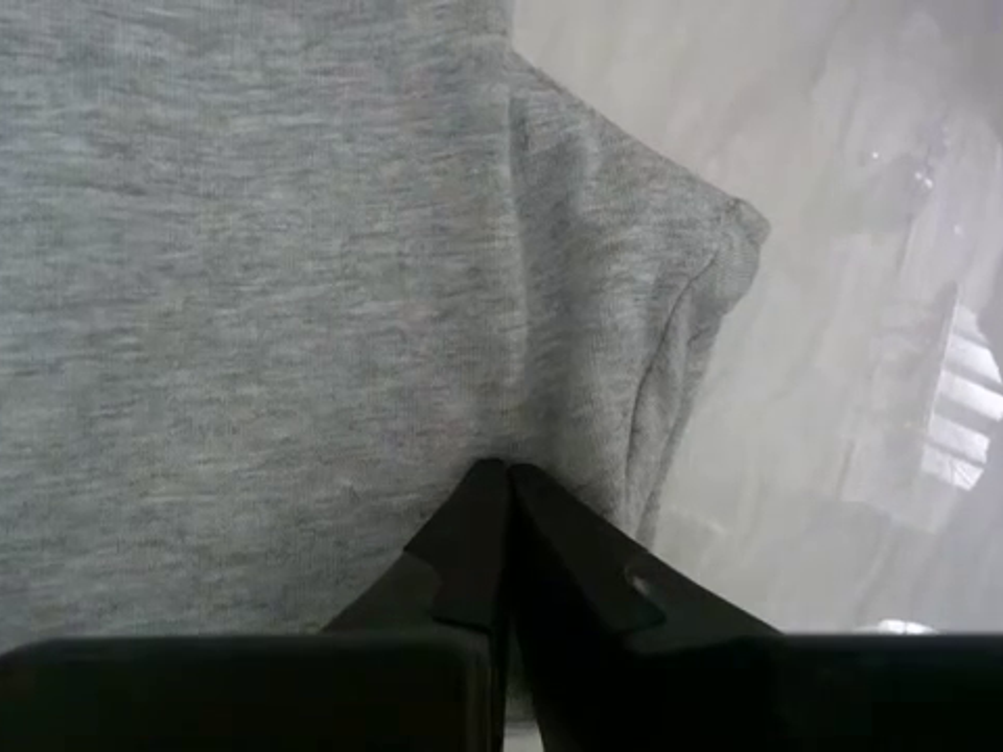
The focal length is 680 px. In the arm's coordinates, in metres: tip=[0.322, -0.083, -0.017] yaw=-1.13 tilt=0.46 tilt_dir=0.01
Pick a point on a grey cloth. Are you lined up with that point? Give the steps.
Grey cloth: pixel (235, 262)
Where the gripper would land: (501, 500)
Offset right in the image ≈ -0.042 m
Offset up in the image ≈ 0.036 m
Image right, in the arm's axes = (cos(yaw), sin(yaw)) = (cos(-1.13), sin(-1.13)) = (0.427, -0.904)
Image up, in the arm's axes = (-sin(yaw), cos(yaw)) = (0.904, 0.427)
Move = offset right × image right + offset up × image up = -0.042 × (0.427, -0.904) + 0.036 × (0.904, 0.427) = (0.015, 0.053) m
Target = tip + move = (0.322, -0.083) + (0.015, 0.053) = (0.337, -0.030) m
Length of the move = √(0.015² + 0.053²) = 0.055 m
Lined up (within 0.02 m)? 0.055 ≥ 0.02, so no
